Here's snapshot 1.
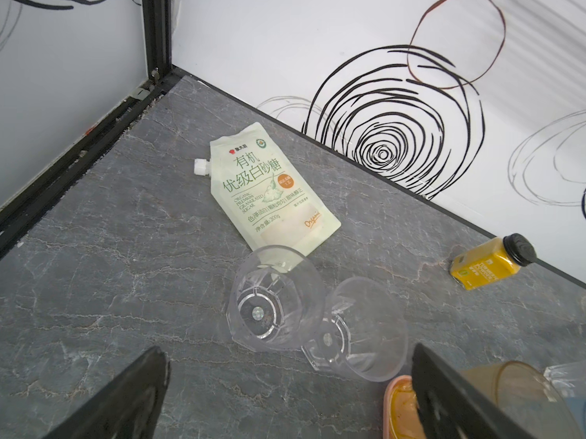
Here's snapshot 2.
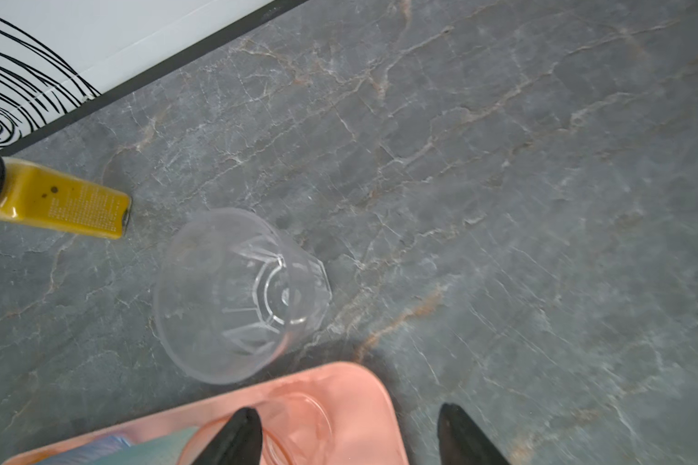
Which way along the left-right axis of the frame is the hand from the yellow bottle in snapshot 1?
left
